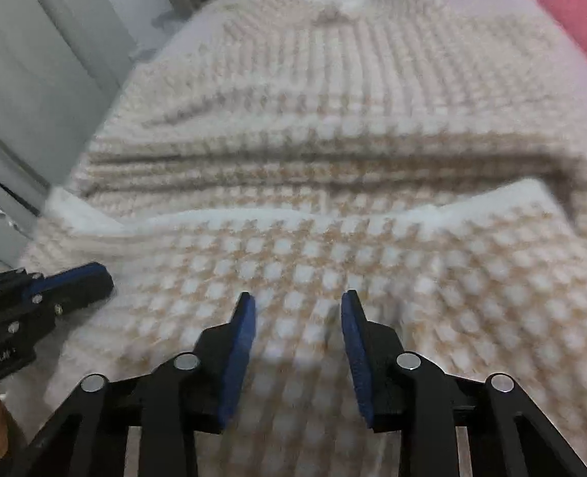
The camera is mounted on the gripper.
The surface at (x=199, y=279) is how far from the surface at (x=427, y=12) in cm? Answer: 29.9
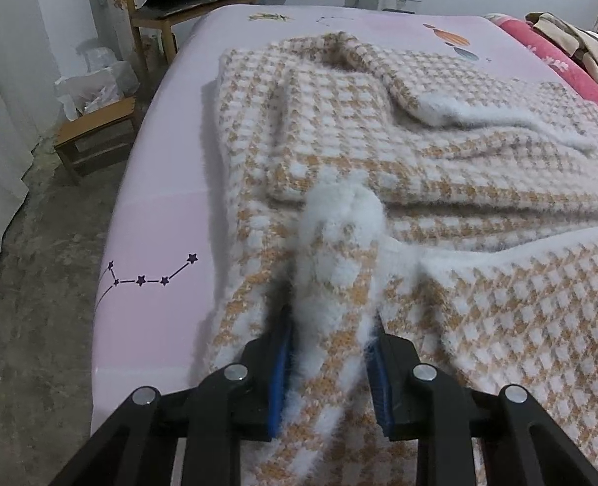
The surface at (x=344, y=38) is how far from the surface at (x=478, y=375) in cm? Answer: 25.4
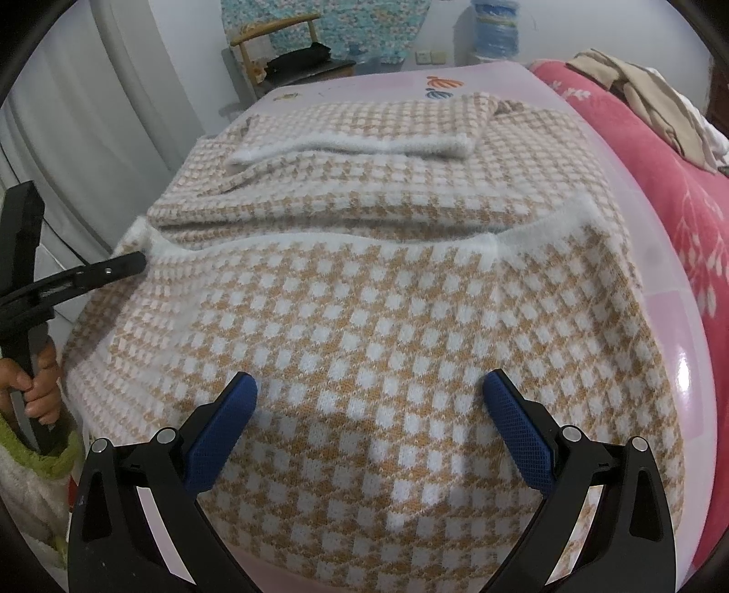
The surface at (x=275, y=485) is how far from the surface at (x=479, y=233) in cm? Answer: 14.4
